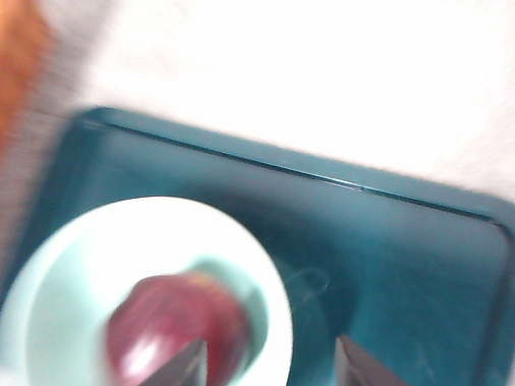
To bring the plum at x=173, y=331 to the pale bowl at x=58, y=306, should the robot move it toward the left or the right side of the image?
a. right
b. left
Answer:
b
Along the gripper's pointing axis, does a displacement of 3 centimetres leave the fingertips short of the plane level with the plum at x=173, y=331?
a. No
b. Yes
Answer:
b
